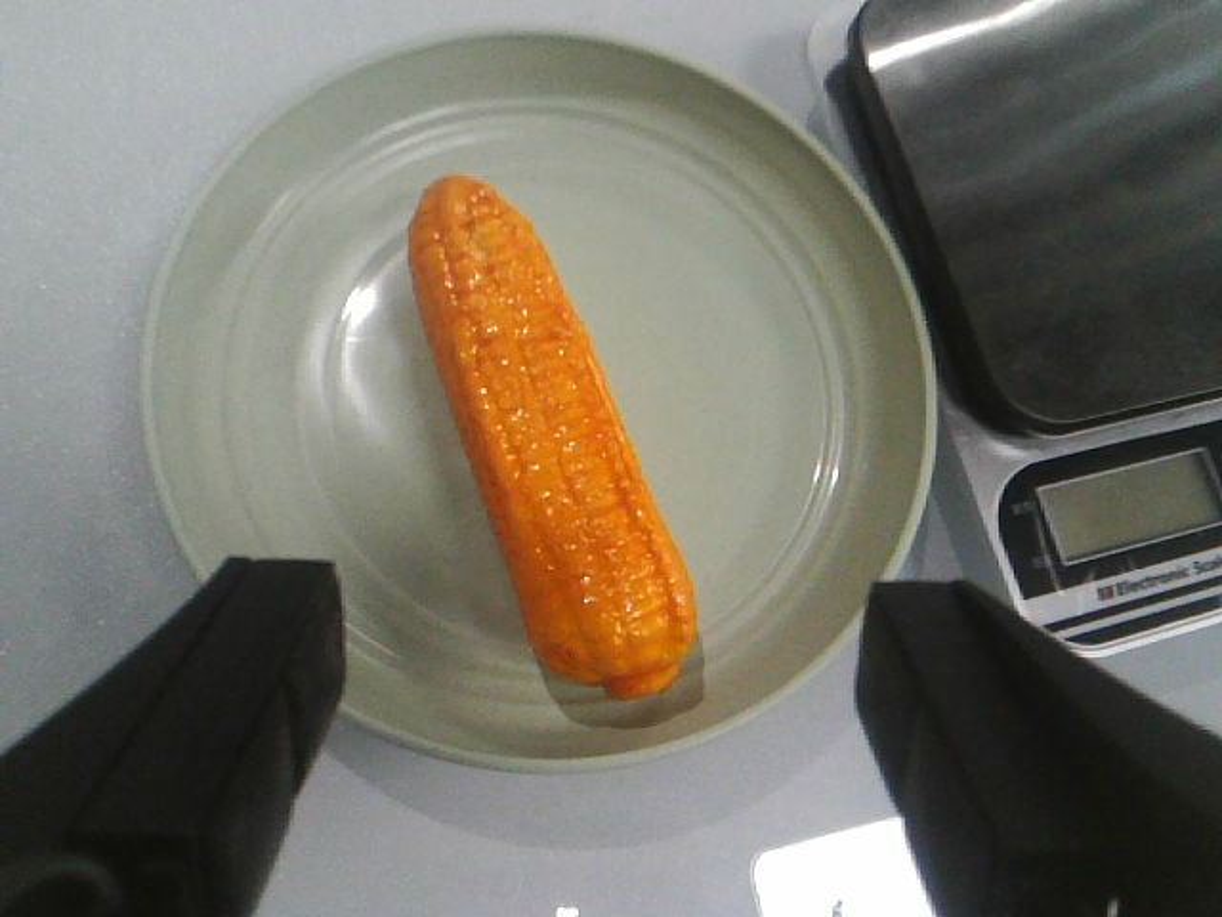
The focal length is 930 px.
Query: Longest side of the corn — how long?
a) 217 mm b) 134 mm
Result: b
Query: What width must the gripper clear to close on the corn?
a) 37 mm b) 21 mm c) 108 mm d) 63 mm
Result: a
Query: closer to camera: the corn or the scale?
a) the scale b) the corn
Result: b
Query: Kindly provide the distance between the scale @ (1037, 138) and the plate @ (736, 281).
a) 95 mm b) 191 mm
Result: a
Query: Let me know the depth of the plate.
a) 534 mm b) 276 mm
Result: b
